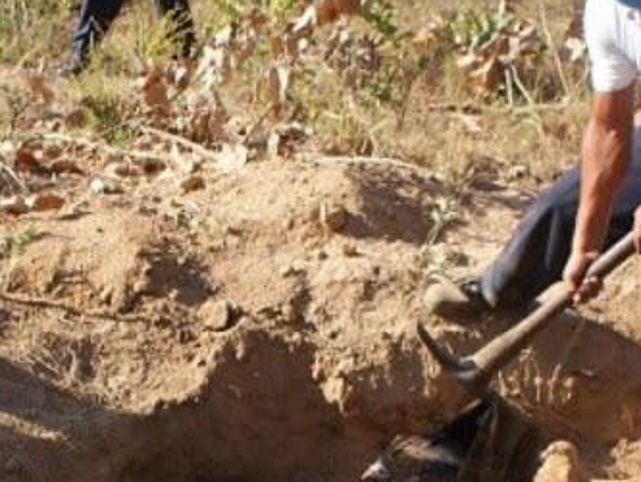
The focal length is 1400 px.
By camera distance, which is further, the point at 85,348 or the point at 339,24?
the point at 339,24

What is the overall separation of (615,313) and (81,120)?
2062 mm

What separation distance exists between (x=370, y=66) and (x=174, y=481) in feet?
7.07

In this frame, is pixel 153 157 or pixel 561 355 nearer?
pixel 561 355

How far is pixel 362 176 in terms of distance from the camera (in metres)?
4.69

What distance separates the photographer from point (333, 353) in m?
4.05

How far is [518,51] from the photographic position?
578 cm

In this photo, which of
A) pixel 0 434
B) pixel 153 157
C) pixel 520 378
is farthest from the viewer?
pixel 153 157

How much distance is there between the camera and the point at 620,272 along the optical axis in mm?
4351

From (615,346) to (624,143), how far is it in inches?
30.6

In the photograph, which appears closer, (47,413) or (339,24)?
(47,413)

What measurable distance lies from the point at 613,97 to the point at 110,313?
150cm

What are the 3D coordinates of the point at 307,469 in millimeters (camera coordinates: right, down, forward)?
(-40, 666, 4098)

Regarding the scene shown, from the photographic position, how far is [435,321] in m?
4.14

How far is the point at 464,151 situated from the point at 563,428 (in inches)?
51.9

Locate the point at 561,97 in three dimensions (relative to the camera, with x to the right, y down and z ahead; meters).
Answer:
(0.95, -0.57, 5.74)

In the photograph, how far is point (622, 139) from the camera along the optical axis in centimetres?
361

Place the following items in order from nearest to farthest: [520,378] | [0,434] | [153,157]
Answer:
[0,434] < [520,378] < [153,157]

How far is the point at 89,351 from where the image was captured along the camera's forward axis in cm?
388

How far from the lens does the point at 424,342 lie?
3.89 m

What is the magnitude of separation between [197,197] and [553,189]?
4.03ft

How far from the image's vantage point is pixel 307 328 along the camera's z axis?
409 cm

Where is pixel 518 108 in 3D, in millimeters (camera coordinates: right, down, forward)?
(757, -507, 5531)
